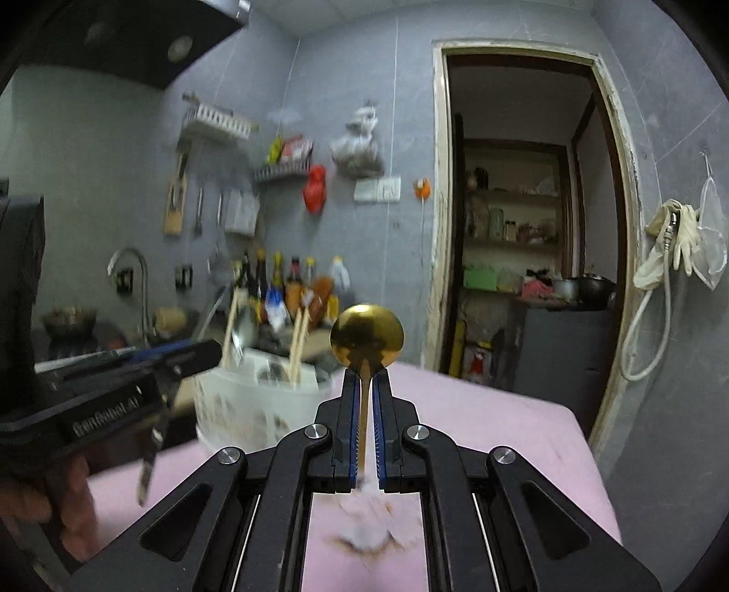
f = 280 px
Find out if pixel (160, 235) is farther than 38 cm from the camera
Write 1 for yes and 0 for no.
1
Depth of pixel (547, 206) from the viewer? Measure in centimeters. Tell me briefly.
It's about 175.4 cm away.
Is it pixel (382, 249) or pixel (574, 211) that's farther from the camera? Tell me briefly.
I think pixel (574, 211).
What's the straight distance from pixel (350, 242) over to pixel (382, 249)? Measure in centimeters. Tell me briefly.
Looks like 12.6 cm.
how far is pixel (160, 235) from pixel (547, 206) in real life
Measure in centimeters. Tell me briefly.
Around 241.8 cm.
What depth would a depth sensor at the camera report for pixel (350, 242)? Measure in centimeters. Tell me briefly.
Pixel (350, 242) sits about 99.5 cm away.
